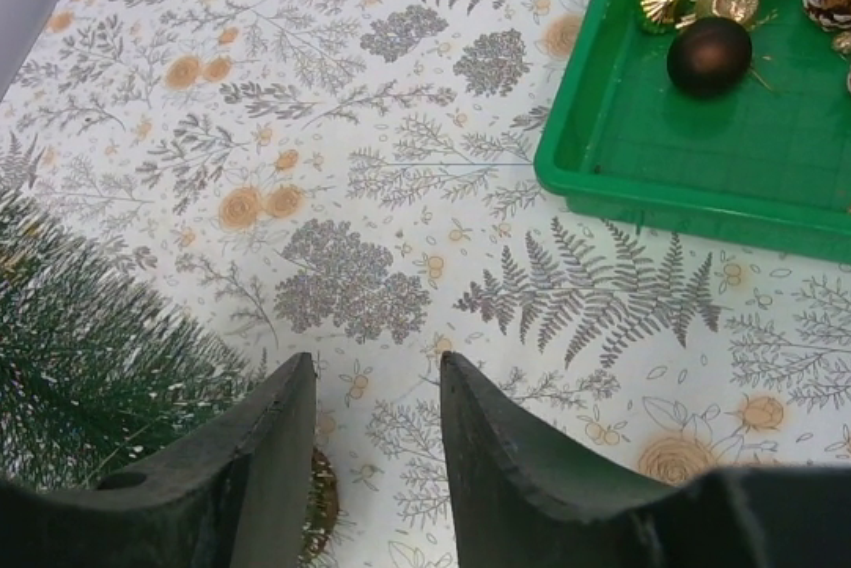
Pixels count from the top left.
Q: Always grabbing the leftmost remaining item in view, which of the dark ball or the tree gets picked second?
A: The dark ball
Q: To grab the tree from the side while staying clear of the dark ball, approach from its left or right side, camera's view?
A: Left
